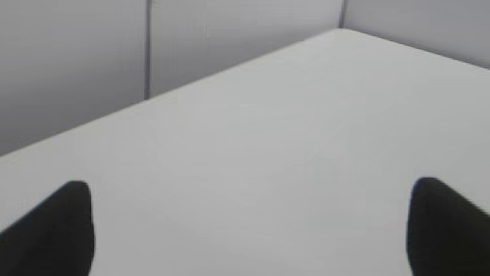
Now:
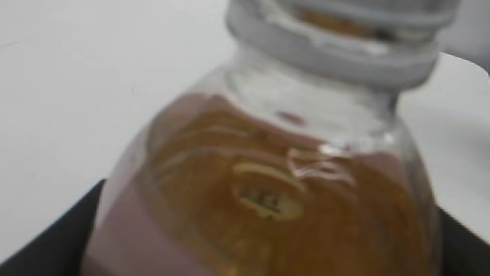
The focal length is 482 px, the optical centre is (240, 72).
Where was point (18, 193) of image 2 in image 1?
[332, 226]
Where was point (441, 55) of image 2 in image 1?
out of view
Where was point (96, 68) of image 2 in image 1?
[364, 137]
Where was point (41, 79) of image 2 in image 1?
[326, 143]
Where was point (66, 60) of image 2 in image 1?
[340, 129]
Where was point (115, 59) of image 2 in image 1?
[377, 130]
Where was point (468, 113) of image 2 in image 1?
out of view
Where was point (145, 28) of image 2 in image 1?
[396, 105]
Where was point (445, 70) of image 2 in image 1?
out of view
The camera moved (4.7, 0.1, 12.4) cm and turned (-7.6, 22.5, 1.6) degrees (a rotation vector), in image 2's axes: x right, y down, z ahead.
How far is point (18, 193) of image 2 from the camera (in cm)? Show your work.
Match in image 1: (332, 226)
Lens distortion: small
Without the rotation = (332, 226) rotated by (7.6, -22.5, -1.6) degrees = (143, 158)
Disparity in x = 143 − 18 = 125 px
Pixels from centre = 143 − 240 = -97 px
Depth = (focal length × move right − pixels from centre × move ahead) ÷ disparity = (482 × 4.7 − (-97) × 12.4) ÷ 125 = (2265.4 − (-1202.8)) ÷ 125 = 3468.2 ÷ 125 = 27.7 cm
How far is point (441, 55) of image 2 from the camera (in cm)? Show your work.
Match in image 1: out of view, so can't triangulate
Depth ≈ 60.2 cm
